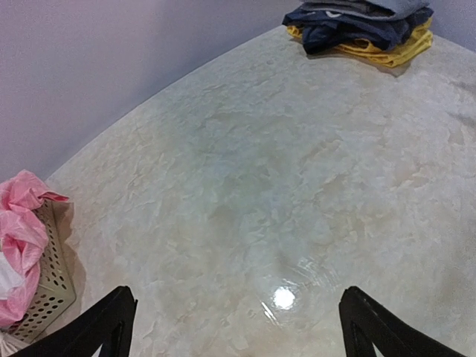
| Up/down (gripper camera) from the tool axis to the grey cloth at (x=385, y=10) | up |
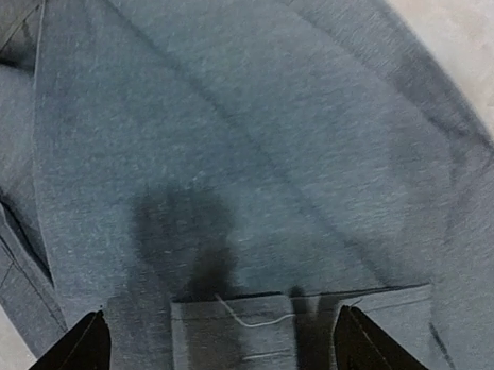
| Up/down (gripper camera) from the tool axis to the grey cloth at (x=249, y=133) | up |
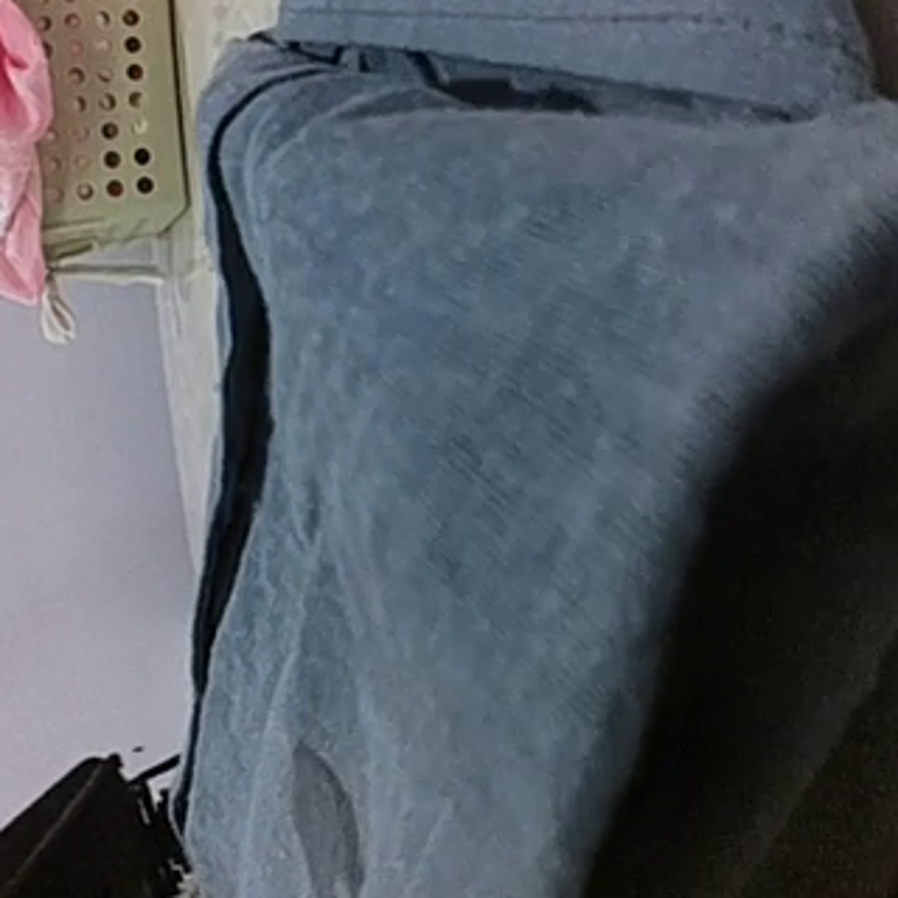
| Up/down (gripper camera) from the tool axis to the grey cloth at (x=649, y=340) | up |
